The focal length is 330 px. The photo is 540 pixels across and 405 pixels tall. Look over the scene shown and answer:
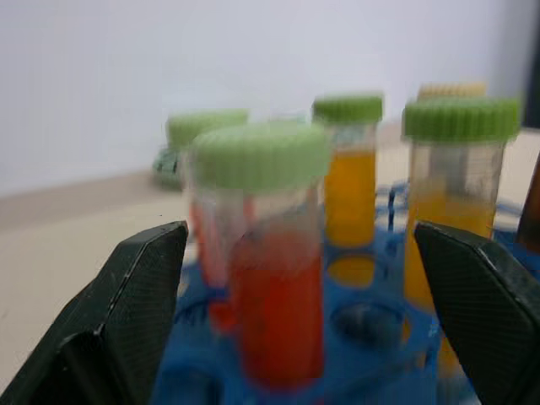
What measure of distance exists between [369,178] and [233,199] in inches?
4.49

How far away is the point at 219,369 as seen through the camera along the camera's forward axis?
0.117 metres

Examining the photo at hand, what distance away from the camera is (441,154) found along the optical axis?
11.0 centimetres

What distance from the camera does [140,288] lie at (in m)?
0.067

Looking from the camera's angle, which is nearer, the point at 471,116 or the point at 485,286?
the point at 485,286

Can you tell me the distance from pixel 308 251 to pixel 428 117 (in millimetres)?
60

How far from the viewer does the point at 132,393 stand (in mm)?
62

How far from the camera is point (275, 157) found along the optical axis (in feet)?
0.253

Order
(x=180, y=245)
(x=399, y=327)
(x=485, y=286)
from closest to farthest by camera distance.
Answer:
(x=485, y=286)
(x=180, y=245)
(x=399, y=327)

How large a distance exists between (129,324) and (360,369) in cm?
8.3

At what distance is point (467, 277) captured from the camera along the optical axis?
7.3 cm

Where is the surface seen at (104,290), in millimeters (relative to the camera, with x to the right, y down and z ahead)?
(-31, 16, 61)

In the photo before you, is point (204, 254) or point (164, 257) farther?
point (204, 254)

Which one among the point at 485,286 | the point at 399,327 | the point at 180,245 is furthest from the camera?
the point at 399,327

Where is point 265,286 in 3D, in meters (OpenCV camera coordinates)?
(-0.001, 0.023, 0.093)

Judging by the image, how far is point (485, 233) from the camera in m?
0.121

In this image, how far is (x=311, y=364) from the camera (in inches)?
4.26

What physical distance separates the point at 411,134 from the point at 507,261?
0.061 meters

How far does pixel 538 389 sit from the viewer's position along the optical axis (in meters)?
0.057

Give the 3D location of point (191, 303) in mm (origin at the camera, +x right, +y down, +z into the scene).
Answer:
(-36, 47, 154)

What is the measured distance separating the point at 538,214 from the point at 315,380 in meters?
0.137

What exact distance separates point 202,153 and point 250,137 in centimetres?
1.2

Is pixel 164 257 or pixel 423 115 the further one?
pixel 423 115
